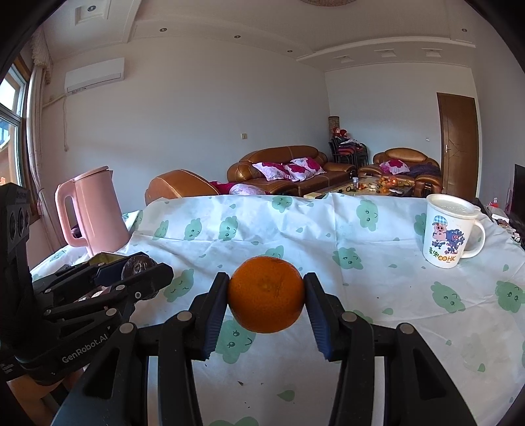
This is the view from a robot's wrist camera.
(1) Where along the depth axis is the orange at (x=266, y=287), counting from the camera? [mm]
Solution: I'd say 101 millimetres.
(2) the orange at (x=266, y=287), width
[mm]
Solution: roughly 42 millimetres
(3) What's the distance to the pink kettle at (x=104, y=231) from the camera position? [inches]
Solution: The pink kettle at (x=104, y=231) sits about 15.2 inches away.
